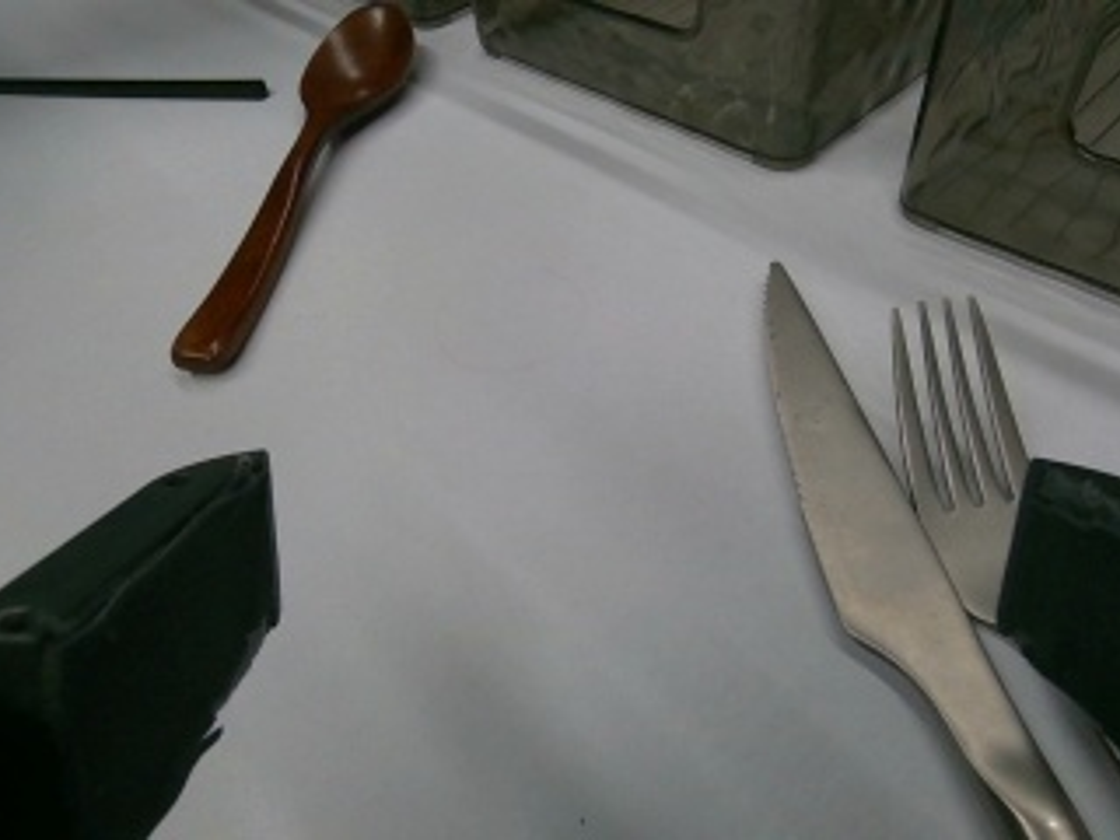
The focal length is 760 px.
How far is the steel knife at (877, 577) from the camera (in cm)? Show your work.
Physical span ≈ 2.0 cm
Edges: (833, 601), (929, 550)
Span in pixels = √((929 - 833)² + (601 - 550)²) = 109 px
Distance = focal length · physical span / span in pixels = 760 · 2.0 / 109 = 13.9 cm
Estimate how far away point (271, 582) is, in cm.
8.7
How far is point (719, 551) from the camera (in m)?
0.146
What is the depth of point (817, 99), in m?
0.207
